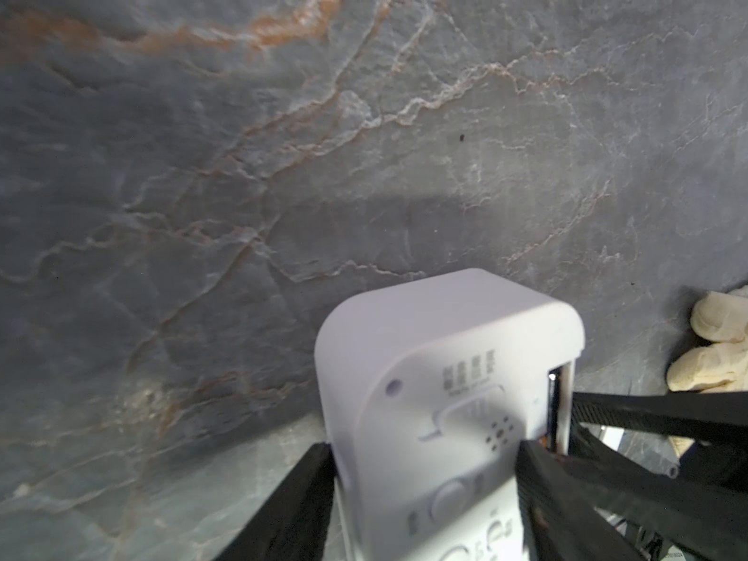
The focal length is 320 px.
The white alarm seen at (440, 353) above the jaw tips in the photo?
Yes.
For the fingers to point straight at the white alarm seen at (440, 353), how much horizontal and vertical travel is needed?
Go 0.2 inches to the right and 1.7 inches up.
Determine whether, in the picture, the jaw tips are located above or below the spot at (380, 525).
In the picture, the jaw tips are above the spot at (380, 525).
